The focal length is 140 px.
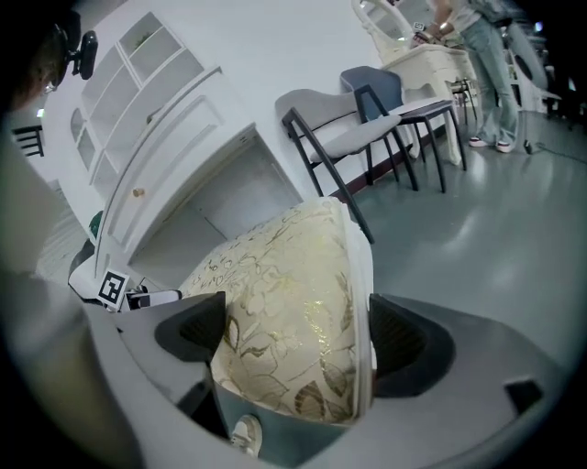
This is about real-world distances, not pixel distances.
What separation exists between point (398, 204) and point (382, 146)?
54.7 centimetres

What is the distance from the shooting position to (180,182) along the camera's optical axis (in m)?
0.243

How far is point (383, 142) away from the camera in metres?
0.859

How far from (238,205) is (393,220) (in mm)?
913

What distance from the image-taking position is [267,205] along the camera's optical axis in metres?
0.911

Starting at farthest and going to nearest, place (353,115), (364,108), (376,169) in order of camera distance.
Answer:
(376,169), (353,115), (364,108)

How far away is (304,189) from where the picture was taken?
329mm

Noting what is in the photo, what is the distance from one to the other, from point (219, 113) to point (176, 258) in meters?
0.596

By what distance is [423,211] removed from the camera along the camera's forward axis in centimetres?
54.4

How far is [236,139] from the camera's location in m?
0.245

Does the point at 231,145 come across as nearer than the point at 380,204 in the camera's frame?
Yes

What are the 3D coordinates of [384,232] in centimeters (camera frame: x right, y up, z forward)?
(43.0, -1.1, 60.7)

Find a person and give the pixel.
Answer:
[486, 41]

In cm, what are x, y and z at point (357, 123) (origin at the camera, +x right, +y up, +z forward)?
(40.3, 70.5, 73.7)

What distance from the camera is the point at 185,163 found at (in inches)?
9.09

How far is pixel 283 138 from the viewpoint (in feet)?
2.461

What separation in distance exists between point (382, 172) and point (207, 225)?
1.349 metres

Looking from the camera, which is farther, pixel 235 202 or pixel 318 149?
pixel 235 202
